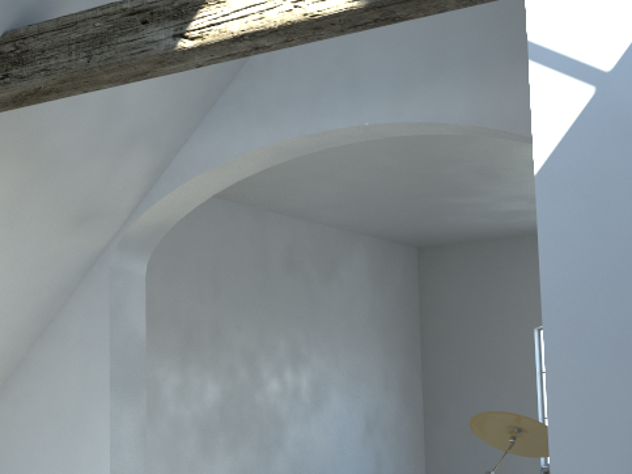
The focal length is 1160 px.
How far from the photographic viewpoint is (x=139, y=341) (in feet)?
19.2

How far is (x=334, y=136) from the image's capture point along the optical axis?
5257mm

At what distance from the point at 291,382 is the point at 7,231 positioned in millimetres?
3848

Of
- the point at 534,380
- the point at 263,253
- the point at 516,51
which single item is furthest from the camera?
the point at 534,380

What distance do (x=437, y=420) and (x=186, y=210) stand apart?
5182 millimetres

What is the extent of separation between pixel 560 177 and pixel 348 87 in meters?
2.08

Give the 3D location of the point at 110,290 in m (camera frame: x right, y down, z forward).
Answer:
(-0.99, 0.26, 5.73)

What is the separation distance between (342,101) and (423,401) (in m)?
5.80

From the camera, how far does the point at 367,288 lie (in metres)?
9.85

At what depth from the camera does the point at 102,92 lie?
501cm

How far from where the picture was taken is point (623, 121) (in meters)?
3.08

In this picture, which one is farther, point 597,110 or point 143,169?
point 143,169

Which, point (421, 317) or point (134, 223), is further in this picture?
point (421, 317)

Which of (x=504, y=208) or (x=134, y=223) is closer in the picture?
(x=134, y=223)

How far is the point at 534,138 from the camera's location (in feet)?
10.6

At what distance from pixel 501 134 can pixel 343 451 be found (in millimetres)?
4960

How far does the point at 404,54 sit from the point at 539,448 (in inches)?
134

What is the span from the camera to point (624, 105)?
3.08 m

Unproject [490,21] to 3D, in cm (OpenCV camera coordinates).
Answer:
(72, -89, 477)

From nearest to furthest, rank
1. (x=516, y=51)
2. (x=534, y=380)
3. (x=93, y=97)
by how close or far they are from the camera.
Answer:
(x=516, y=51) < (x=93, y=97) < (x=534, y=380)

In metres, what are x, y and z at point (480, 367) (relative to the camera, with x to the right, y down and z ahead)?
(1.46, 1.16, 10.20)

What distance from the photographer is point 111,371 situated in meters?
5.68

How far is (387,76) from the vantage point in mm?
5009
